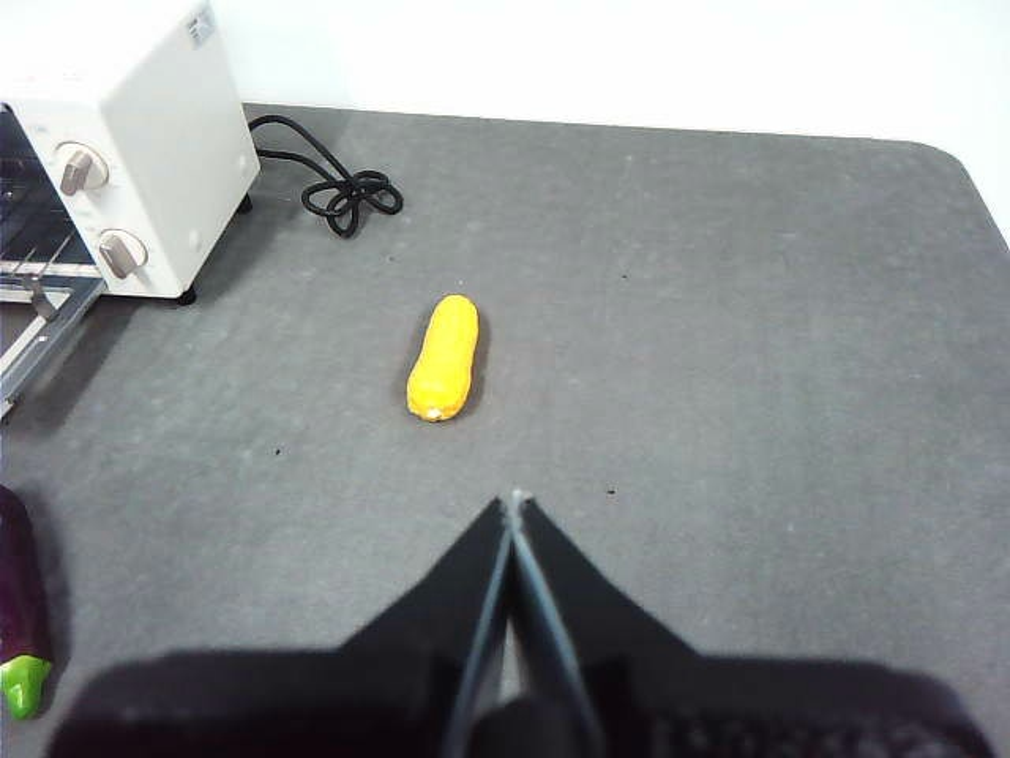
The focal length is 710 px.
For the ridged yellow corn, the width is 0.04 metres.
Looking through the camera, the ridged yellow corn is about 0.54 metres away.
